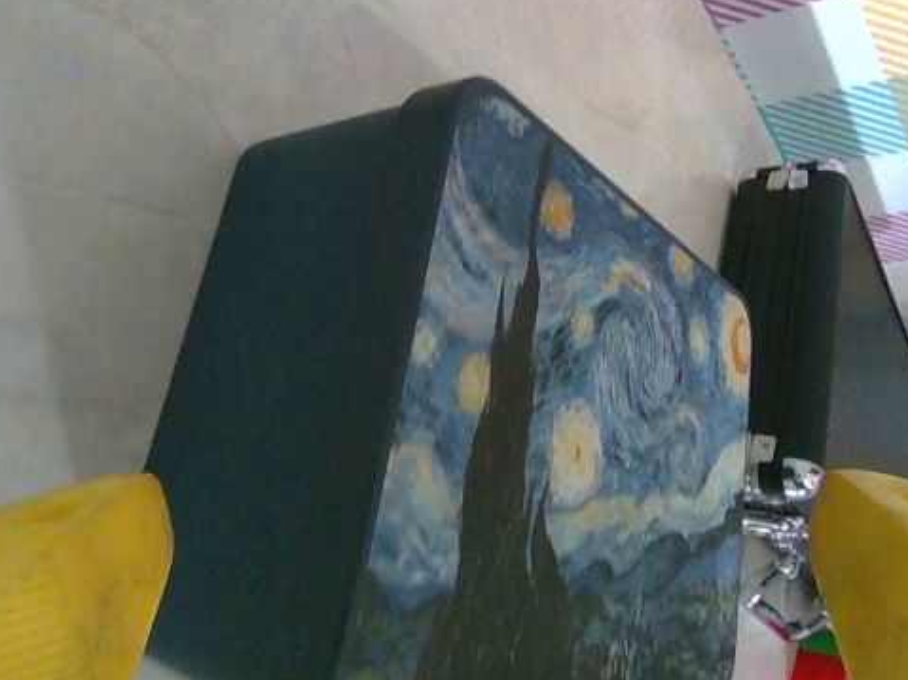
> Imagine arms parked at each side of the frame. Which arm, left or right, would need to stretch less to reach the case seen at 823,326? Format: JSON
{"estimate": "right"}
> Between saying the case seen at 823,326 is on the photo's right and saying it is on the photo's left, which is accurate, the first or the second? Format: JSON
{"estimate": "the first"}
